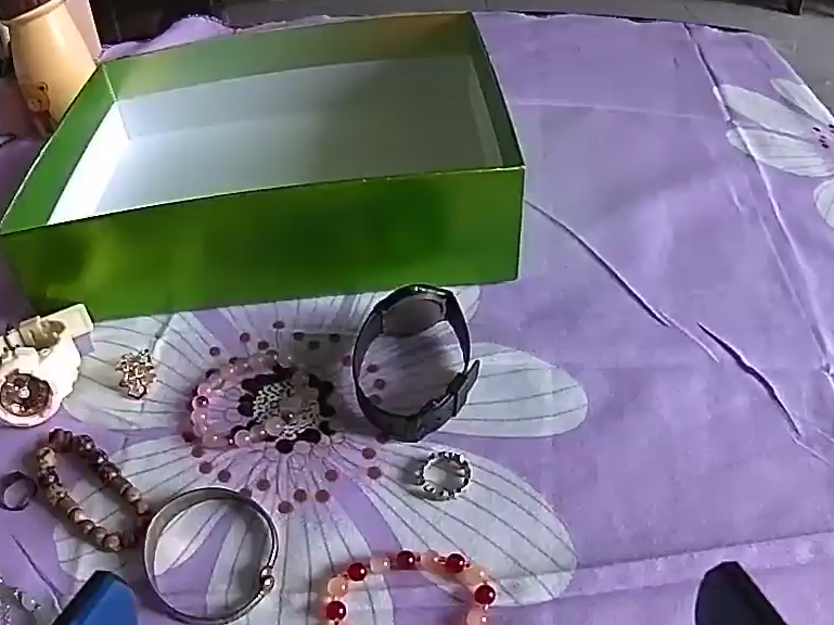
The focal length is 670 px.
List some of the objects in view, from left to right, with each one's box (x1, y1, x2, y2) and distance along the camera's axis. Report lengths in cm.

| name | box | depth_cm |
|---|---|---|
| brown bead bracelet | [34, 429, 150, 553] | 29.0 |
| pink bead bracelet | [183, 353, 334, 454] | 31.1 |
| black smart band | [352, 285, 479, 442] | 31.4 |
| silver ring | [409, 449, 472, 501] | 28.2 |

